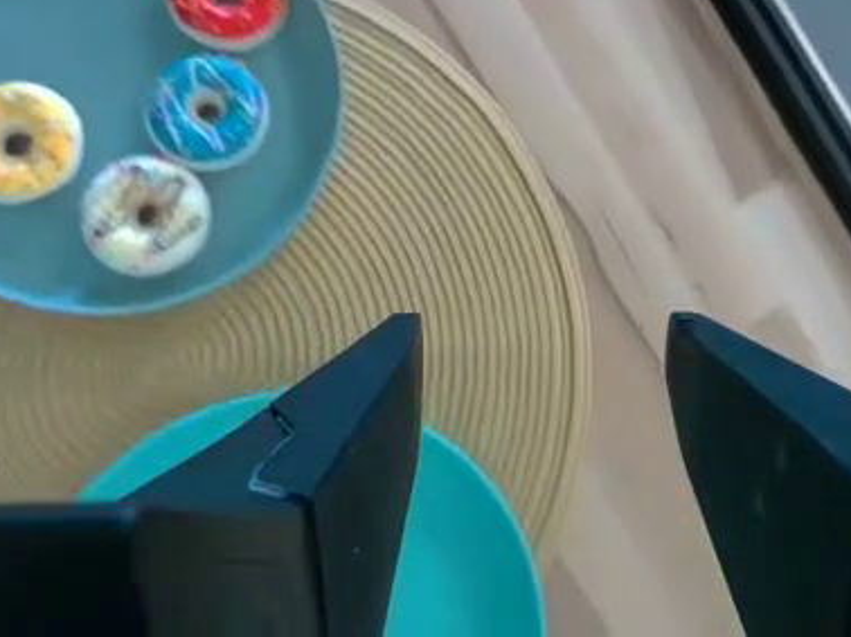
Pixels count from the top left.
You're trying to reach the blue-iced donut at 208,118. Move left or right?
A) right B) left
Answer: B
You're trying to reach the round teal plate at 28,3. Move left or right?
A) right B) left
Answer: B
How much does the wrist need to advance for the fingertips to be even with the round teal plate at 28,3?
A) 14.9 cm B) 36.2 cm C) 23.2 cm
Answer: C
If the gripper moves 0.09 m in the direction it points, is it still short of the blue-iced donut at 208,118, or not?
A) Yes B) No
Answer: A
